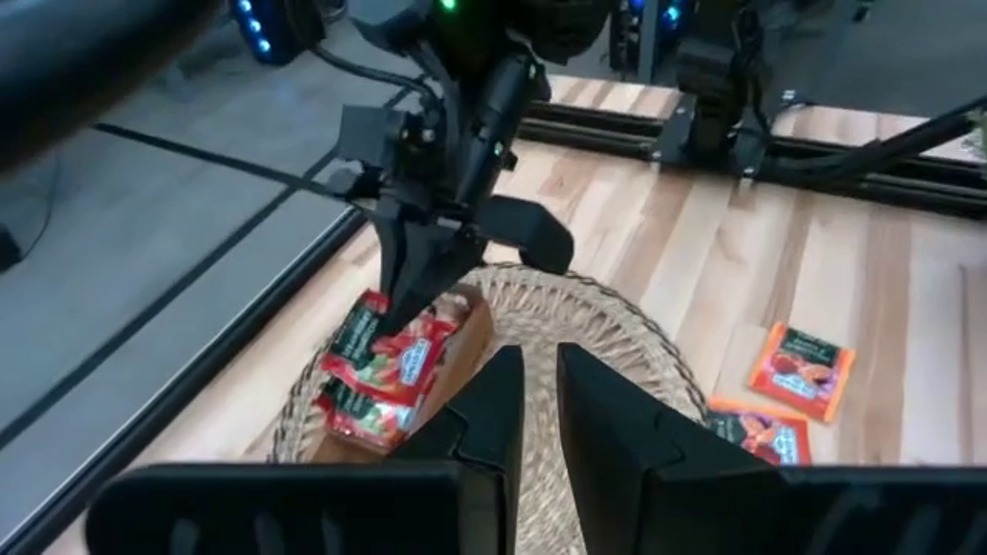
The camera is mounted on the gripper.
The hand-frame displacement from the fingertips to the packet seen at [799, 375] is 9.6 inches to the right, 6.4 inches down and 10.7 inches forward.
